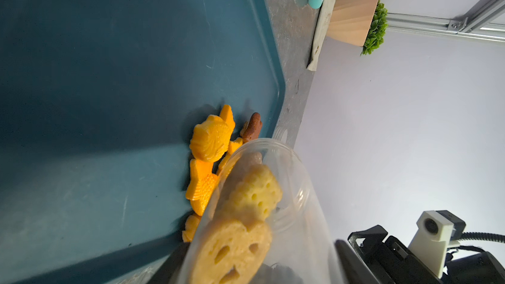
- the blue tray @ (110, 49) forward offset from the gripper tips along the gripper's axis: 34 mm
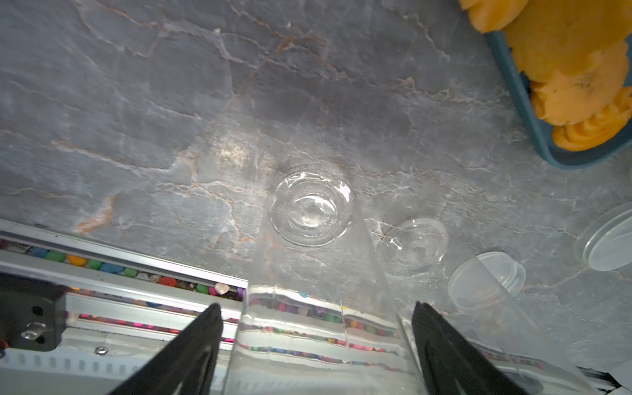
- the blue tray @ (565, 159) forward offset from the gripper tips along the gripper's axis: 78 mm
